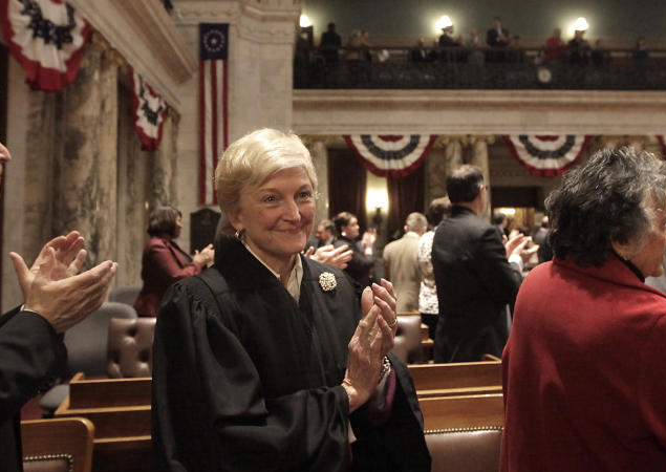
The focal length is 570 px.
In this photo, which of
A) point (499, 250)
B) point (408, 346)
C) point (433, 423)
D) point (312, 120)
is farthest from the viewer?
point (312, 120)

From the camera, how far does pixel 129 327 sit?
3.88m

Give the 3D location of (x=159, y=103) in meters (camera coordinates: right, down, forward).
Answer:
(-3.00, -2.30, 9.58)

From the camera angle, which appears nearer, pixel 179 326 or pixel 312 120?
pixel 179 326

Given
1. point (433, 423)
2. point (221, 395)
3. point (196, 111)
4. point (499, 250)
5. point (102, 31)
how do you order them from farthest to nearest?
1. point (196, 111)
2. point (102, 31)
3. point (499, 250)
4. point (433, 423)
5. point (221, 395)

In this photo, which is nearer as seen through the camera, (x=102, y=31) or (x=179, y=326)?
(x=179, y=326)

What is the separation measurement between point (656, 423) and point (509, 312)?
8.21 ft

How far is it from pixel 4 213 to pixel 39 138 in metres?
1.13

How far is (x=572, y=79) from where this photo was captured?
15.1m

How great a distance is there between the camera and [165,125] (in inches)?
419

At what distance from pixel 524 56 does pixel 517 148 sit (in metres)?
3.13

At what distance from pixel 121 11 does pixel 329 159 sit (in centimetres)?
1059

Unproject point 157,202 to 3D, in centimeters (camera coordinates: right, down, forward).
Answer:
(-336, -63, 1056)

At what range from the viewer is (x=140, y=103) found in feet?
28.0

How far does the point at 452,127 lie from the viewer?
1437 cm

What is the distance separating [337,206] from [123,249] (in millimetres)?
8574

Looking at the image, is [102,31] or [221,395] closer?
[221,395]

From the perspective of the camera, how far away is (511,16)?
1909cm

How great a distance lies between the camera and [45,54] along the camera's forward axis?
507 centimetres

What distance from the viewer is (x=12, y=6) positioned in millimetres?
4527

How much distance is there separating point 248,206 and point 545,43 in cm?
1852

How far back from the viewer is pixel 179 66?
10767 millimetres

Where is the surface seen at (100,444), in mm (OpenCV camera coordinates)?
(-977, 873, 2291)
